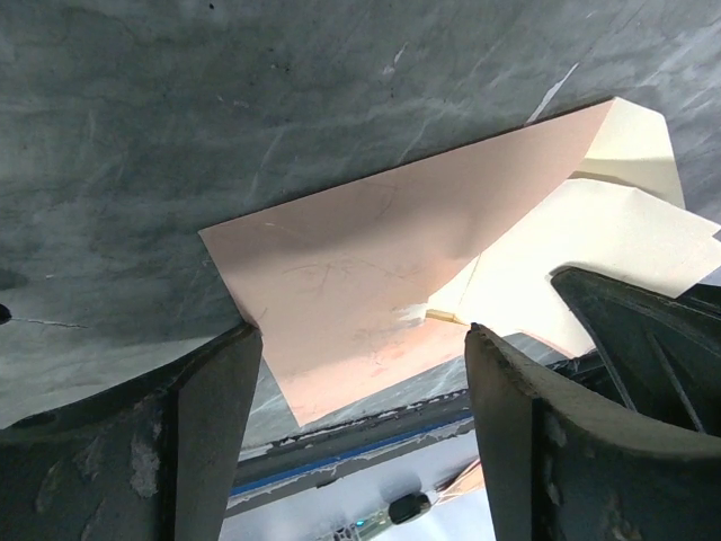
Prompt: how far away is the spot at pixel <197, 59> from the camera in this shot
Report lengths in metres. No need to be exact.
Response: 0.08 m

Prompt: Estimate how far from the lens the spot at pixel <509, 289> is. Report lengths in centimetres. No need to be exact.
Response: 20 cm

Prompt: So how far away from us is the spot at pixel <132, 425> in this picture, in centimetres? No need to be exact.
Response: 8 cm

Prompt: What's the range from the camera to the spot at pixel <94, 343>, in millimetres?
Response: 125 mm

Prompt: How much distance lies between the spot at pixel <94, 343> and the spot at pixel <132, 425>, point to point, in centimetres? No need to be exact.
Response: 6 cm

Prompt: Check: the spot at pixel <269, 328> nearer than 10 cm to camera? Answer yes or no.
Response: no

